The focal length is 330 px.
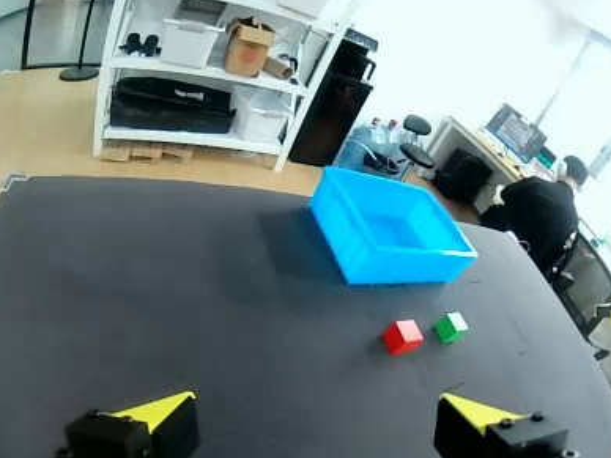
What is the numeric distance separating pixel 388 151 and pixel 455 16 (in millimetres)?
1342

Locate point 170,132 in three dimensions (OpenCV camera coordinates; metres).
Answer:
(-0.730, -0.544, 1.663)

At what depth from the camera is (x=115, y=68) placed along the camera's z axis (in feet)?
4.994

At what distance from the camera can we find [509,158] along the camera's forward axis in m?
2.553

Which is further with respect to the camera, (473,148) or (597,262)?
(473,148)

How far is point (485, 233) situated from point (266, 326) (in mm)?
682

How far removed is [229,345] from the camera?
28.4cm

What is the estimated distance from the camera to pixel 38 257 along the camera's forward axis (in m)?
0.255

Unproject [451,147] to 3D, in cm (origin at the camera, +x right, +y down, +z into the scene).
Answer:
(134.5, -80.6, 284.2)

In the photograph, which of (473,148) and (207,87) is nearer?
(207,87)

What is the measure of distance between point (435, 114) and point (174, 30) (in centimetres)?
215.7

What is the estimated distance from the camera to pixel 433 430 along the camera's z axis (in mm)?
285

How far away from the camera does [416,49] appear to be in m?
2.179

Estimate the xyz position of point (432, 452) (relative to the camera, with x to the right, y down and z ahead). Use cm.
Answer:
(13.0, 22.3, 26.1)

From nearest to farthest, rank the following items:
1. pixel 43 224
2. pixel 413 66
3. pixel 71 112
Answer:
pixel 43 224 < pixel 71 112 < pixel 413 66

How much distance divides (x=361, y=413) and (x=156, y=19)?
1.917 meters

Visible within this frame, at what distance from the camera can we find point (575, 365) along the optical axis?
505 mm

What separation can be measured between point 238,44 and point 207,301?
1482 millimetres

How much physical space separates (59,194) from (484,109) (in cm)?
326.0

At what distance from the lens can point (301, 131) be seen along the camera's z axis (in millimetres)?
2089

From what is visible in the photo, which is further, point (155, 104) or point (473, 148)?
point (473, 148)

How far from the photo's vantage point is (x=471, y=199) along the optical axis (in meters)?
2.971

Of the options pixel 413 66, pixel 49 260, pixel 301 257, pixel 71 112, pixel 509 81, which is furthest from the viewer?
pixel 509 81
